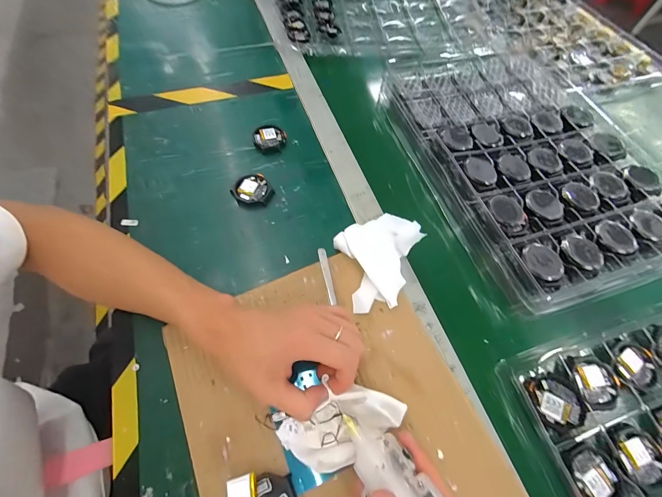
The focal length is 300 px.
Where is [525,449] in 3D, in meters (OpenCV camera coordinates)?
(0.190, 0.196, 0.289)

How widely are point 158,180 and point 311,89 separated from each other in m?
0.305

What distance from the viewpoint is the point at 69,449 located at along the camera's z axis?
14.19 inches

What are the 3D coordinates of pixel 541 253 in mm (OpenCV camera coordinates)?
(242, 5, 342)

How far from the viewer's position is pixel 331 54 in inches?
22.43

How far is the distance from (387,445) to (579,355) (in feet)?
0.859

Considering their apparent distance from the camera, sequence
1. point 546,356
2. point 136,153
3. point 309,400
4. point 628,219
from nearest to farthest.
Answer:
point 309,400 < point 546,356 < point 628,219 < point 136,153

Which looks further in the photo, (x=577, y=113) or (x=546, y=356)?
(x=577, y=113)

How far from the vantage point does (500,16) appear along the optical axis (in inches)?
26.74

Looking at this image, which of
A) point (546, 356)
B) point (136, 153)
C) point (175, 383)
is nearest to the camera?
point (175, 383)

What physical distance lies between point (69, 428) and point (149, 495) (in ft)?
0.671

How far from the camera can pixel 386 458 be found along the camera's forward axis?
20.3 cm

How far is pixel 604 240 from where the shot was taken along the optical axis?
0.361 metres

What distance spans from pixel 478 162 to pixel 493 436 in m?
0.324

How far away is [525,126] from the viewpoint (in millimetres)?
454

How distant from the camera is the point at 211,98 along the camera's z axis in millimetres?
519

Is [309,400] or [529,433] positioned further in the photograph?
[529,433]

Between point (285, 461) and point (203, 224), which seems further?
point (203, 224)

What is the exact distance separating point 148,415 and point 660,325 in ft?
1.836

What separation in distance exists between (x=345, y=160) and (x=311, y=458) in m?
0.369

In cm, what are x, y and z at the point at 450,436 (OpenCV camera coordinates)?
(11.1, 17.5, 27.6)

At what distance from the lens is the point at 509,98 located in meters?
0.503

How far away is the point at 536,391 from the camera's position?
0.304m
